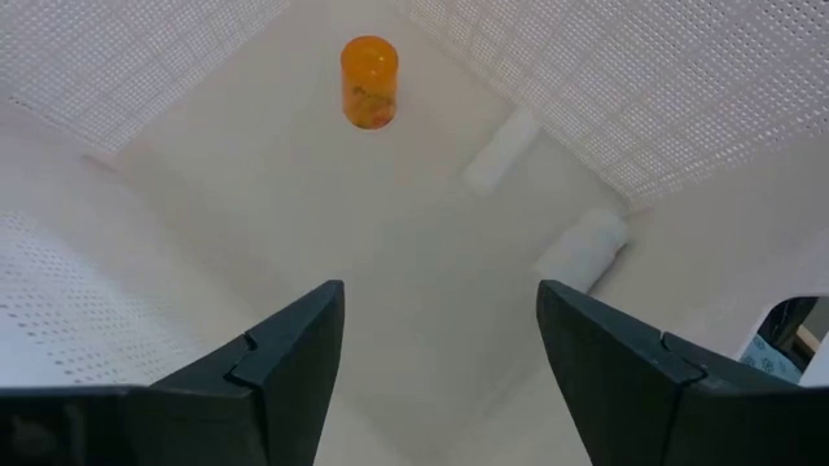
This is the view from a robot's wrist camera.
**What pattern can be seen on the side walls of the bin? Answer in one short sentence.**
The walls have a grid of many small holes.

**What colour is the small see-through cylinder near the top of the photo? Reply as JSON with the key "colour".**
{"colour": "orange"}

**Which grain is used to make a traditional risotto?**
Rice

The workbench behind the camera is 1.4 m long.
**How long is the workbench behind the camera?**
1.4 m

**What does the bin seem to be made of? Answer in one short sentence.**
The bin seems to be made of plastic.

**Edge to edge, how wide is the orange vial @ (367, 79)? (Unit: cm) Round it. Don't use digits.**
Four centimetres.

